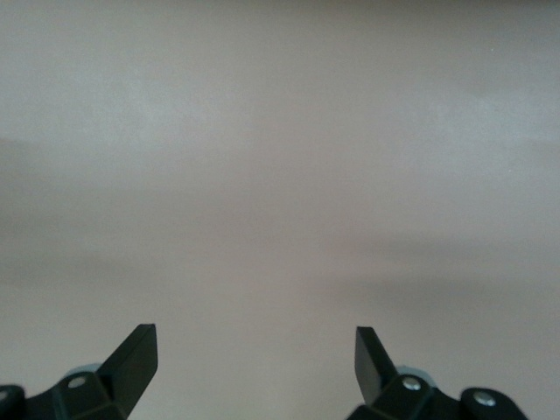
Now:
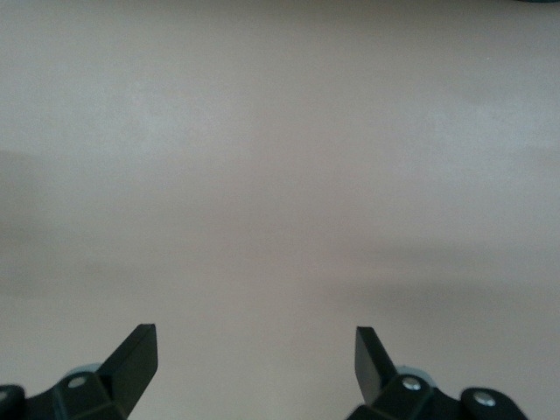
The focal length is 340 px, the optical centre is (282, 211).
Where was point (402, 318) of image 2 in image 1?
[400, 310]
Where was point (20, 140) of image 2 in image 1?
[15, 127]
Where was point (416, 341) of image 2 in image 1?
[414, 333]
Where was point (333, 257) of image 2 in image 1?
[333, 249]
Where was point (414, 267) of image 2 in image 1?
[413, 259]
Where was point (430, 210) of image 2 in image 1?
[430, 202]
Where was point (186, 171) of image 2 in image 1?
[186, 160]
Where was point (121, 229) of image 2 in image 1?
[119, 219]
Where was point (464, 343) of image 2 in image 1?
[461, 335]
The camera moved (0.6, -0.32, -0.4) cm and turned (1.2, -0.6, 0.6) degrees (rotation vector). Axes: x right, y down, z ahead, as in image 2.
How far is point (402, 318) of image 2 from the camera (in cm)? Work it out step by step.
In image 1: (400, 310)
Lens distortion: small
Without the rotation = (400, 310) rotated by (-1.2, 0.6, -0.6) degrees = (406, 317)
Parallax in x = 406 - 402 = 4 px, too small to triangulate
Depth by eye ≈ 58.6 cm
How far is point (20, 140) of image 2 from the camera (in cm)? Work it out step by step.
In image 1: (15, 127)
Lens distortion: small
Without the rotation = (15, 127) rotated by (-1.2, 0.6, -0.6) degrees = (21, 138)
Parallax in y = 138 - 140 = -2 px, too small to triangulate
Depth by eye ≈ 56.0 cm
